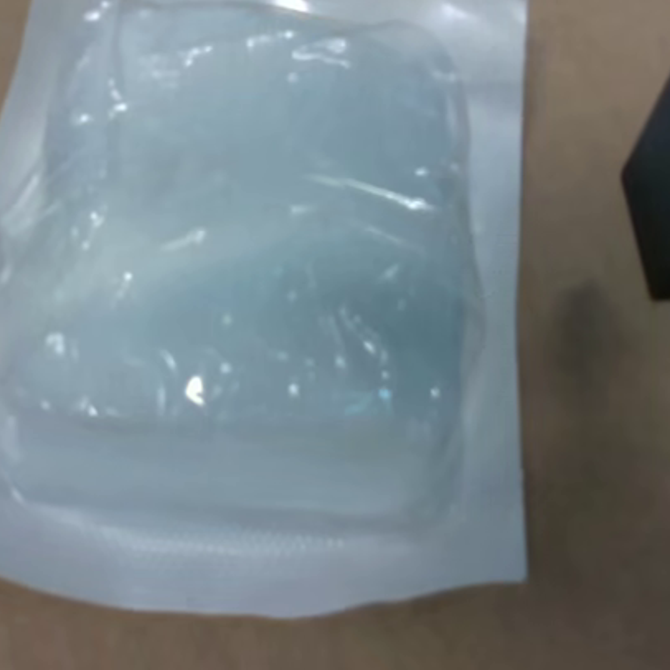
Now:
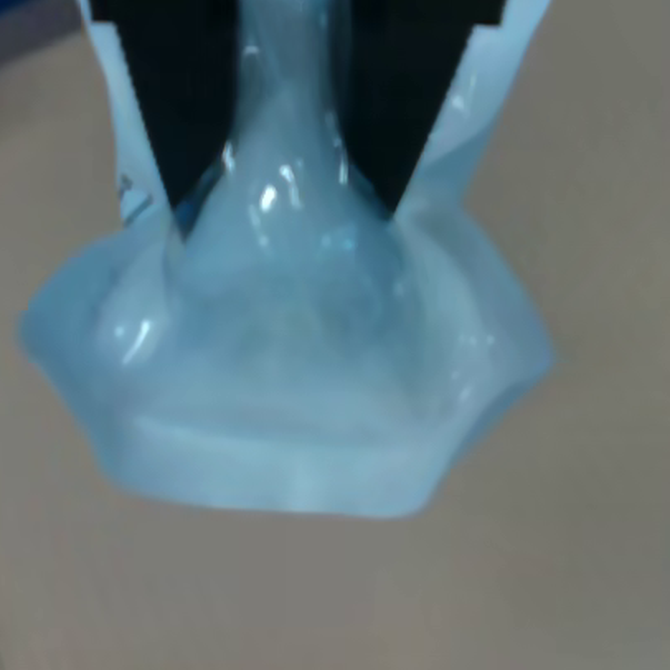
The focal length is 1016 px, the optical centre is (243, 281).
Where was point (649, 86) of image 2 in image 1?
out of view
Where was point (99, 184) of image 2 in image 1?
out of view
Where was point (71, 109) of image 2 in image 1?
out of view
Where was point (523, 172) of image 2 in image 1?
out of view
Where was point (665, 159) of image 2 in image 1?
out of view
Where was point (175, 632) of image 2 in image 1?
out of view
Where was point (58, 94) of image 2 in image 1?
out of view
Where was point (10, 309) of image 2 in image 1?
out of view
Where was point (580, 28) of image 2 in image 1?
out of view
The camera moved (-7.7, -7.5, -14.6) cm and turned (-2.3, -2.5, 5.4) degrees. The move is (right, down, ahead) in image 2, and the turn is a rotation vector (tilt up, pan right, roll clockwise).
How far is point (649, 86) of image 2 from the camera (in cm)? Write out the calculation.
In image 1: out of view, so can't triangulate
Estimated depth ≈ 33.1 cm
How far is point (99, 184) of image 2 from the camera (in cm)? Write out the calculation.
In image 1: out of view, so can't triangulate
Estimated depth ≈ 32.9 cm
